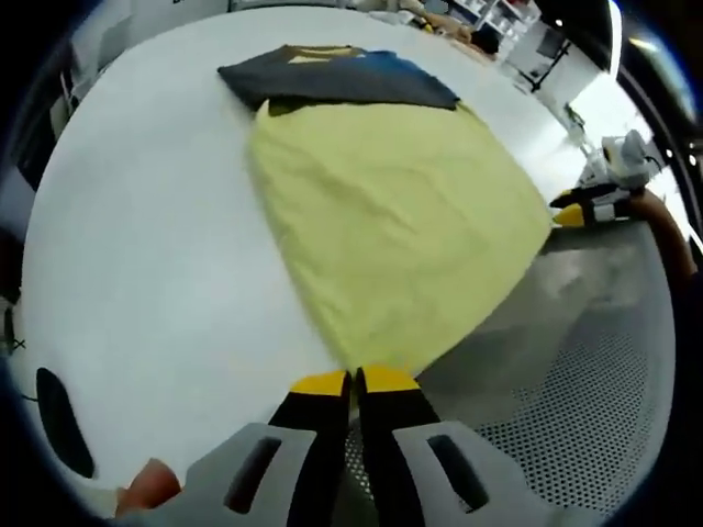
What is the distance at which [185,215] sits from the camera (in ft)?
0.41

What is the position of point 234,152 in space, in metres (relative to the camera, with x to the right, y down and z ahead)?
(-0.098, -0.088, 0.153)

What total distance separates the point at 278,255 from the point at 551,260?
31.2 centimetres

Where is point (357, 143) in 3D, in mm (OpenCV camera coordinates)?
(1, -103, 183)

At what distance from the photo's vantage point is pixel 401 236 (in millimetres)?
162

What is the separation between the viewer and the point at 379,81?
0.792 ft

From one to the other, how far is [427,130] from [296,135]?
0.498ft

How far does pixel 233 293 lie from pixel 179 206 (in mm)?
79

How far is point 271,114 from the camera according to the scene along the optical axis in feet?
0.54

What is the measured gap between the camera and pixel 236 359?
109 mm

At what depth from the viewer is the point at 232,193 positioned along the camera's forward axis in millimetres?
141

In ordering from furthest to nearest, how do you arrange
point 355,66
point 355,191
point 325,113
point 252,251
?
point 355,66, point 325,113, point 355,191, point 252,251

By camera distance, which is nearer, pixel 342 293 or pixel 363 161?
pixel 342 293

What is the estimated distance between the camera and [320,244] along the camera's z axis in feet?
0.47

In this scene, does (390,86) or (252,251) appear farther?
(390,86)

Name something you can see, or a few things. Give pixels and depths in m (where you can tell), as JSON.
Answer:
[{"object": "folded dark garment", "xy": [334, 80], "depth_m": 0.213}, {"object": "yellow garment", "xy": [391, 225], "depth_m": 0.162}, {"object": "white counter", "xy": [143, 253]}]

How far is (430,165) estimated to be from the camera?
201mm

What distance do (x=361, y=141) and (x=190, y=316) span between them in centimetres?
18.8
